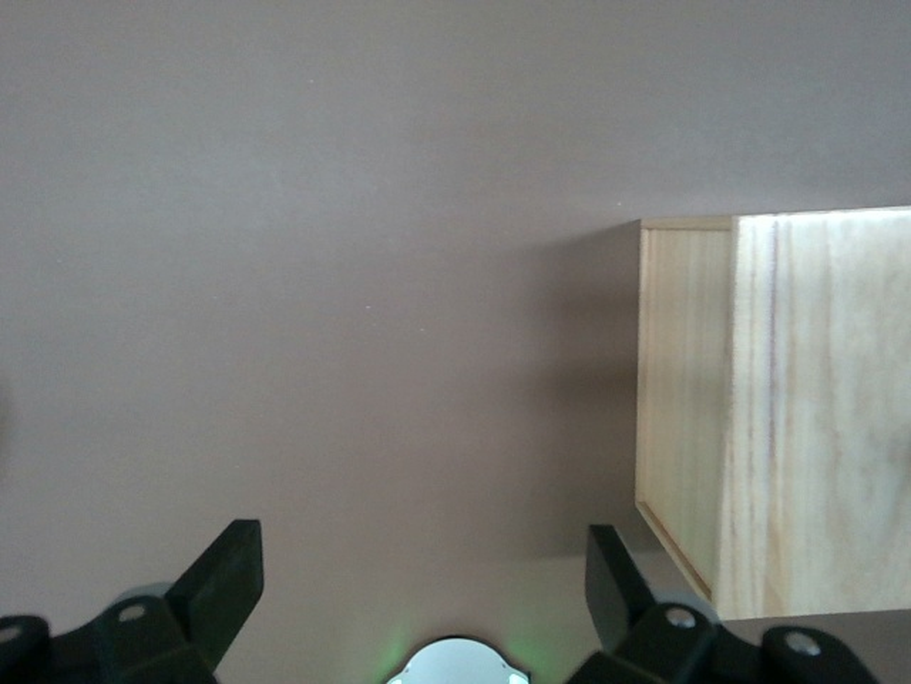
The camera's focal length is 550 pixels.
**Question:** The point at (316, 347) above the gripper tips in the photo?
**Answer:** yes

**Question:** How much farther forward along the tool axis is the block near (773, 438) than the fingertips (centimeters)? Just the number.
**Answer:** 27.5

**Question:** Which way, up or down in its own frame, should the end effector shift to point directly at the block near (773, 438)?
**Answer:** down

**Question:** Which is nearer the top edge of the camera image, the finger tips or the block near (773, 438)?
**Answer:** the block near (773, 438)

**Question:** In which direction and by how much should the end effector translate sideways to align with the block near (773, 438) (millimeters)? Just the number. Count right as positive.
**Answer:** 262

